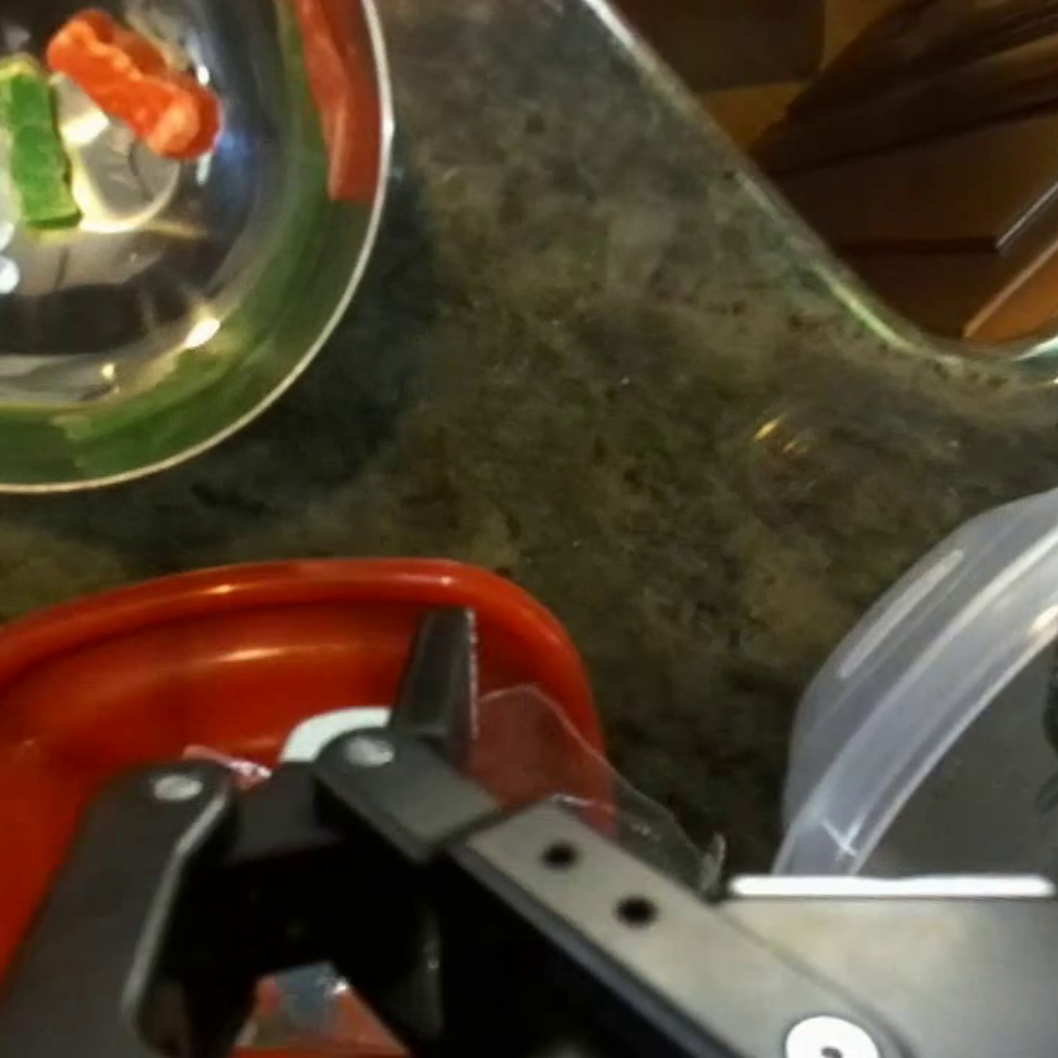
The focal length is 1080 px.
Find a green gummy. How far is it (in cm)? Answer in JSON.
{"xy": [34, 143], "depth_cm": 21.3}
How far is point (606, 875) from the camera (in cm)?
8.8
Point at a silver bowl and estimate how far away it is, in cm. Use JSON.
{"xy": [2, 318], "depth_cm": 19.1}
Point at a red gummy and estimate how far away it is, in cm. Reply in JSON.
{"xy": [138, 87], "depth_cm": 21.4}
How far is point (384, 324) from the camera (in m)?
0.24
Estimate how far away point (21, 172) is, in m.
0.21
